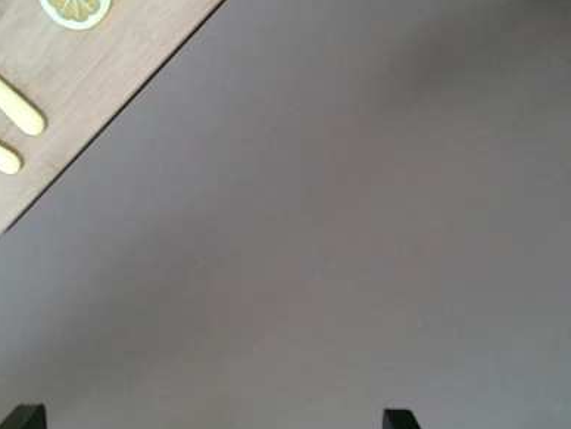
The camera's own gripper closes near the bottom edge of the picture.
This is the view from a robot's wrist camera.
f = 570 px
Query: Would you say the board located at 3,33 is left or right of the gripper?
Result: left
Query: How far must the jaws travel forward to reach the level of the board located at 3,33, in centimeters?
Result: 30.6
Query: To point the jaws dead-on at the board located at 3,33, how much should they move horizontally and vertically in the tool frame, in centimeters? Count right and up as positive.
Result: -18.6, 16.6
